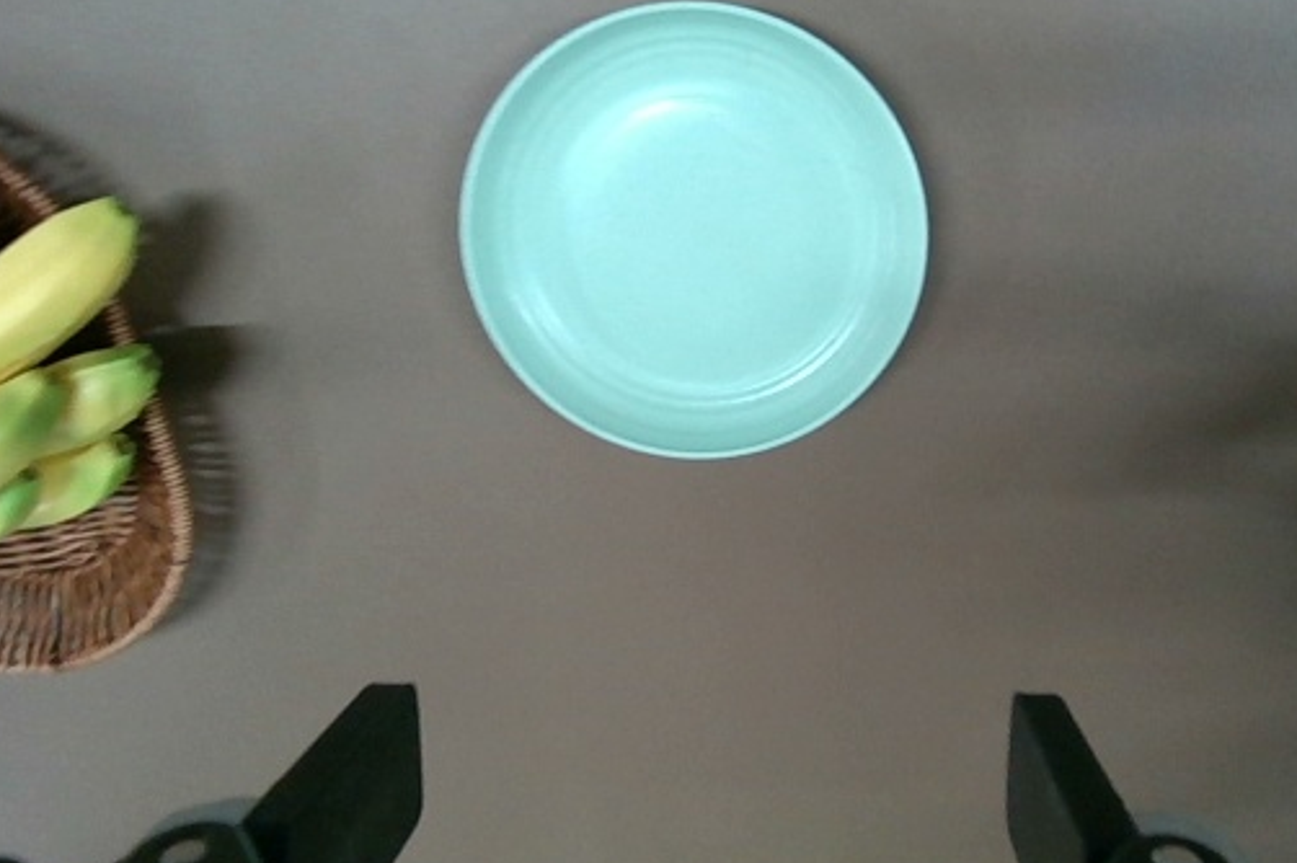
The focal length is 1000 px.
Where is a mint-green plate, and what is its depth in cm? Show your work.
Position in the image: (696, 210)
Endpoints: (461, 229), (926, 229)
Span in the image = 926 - 461 = 465 px
Physical span ~ 19.8 cm
Distance = focal length * physical span / span in the image = 1000 * 19.8 / 465 = 42.6 cm
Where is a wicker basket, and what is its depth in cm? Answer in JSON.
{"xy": [45, 603], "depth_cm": 50.3}
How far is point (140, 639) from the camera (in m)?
0.527
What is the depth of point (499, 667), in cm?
53.2
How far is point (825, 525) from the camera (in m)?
0.502
